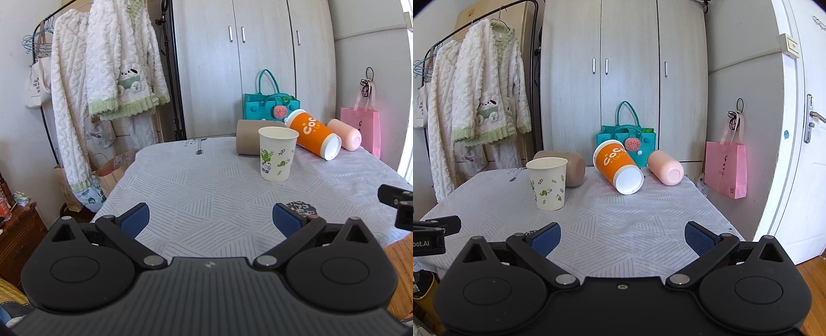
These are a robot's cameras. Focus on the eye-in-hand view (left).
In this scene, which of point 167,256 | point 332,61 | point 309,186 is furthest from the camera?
point 332,61

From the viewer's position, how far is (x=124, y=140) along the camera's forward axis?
49.42 inches

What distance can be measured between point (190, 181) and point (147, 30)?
0.876 m

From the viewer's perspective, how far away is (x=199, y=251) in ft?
0.630

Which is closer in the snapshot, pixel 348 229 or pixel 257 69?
pixel 348 229

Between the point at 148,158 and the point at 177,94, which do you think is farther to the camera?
the point at 177,94

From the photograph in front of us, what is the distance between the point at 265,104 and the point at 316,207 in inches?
27.51

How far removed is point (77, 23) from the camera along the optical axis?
1.899ft

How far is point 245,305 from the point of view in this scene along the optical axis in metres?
0.040

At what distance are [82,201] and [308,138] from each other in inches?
47.94

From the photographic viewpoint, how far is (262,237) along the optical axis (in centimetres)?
20.4

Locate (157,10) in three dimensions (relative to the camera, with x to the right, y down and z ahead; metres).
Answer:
(-0.363, -1.054, 1.027)

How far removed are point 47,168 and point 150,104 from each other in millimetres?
939

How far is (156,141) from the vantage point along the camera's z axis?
1155 millimetres

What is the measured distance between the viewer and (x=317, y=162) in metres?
0.356

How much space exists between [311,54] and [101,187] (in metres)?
1.496

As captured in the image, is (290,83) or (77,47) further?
(290,83)

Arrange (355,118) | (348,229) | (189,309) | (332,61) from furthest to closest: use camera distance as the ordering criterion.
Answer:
(332,61) → (355,118) → (348,229) → (189,309)

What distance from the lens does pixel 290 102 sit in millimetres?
877

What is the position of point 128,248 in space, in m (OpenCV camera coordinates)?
(-0.031, 0.035, 0.065)

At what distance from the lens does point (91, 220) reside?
41.03 inches

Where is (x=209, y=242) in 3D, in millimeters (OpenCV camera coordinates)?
(1, 95, 205)

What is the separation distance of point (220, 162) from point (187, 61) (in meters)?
0.793
